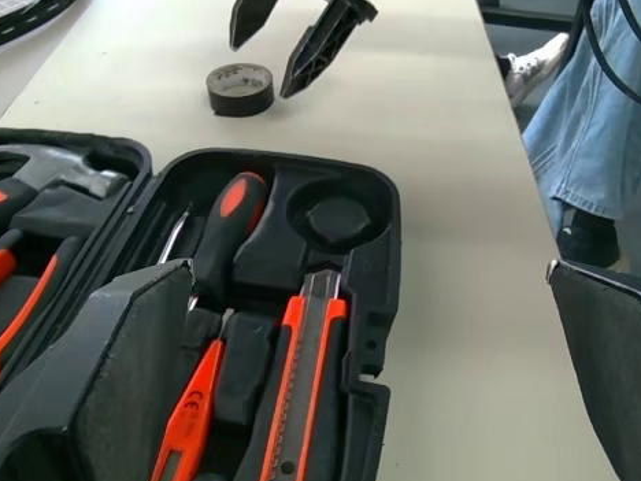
Q1. How far is the point at (452, 25) away from the point at (143, 250) (cm)? Leave out the unit.
A1. 38

Q2. How far is the point at (278, 177) away from the point at (491, 171) (cm)? Leave out the unit.
A2. 14

Q3. How far is the point at (328, 425) away from the point at (622, 374) (cm)? Leave out the unit.
A3. 15

Q4. How far does the point at (491, 171) lie from the point of view of this shot (cm)? Leave out the unit.
A4. 35

Q5. Who's closer to the camera, the point at (328, 425) or the point at (452, 25)?
A5. point at (328, 425)

Q6. Find the depth of the point at (278, 177). Use cm. Leave out the unit.
A6. 31

Q7. At what distance from the camera does the point at (519, 455) appear (cm)? Leave out the unit.
A7. 22

